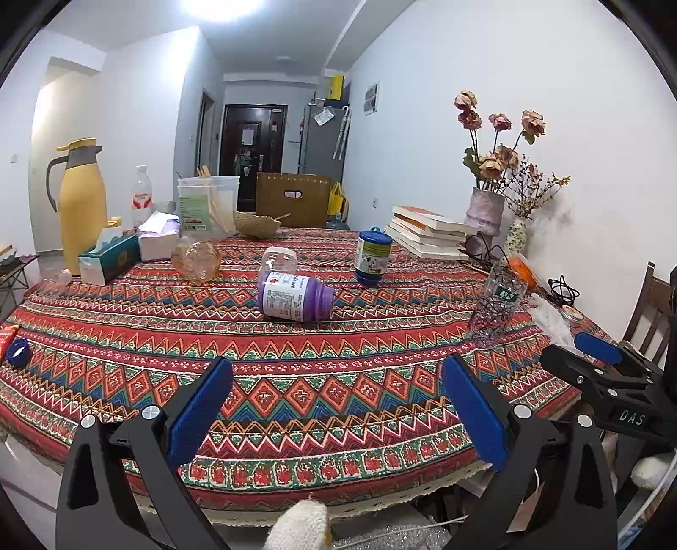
Please report the distance between the lens and the spot at pixel 220,164. Measure in cm. Round it.
=> 417 cm.
Please report the distance between the lens and the spot at pixel 429,337. Measure in cm. Round it.
=> 36 cm.
Please report the distance between the lens and the spot at pixel 316,75. Measure in cm. Round it.
=> 339 cm.
Please report the distance between the lens and the spot at pixel 388,339. Measure in cm. Round it.
=> 35 cm.
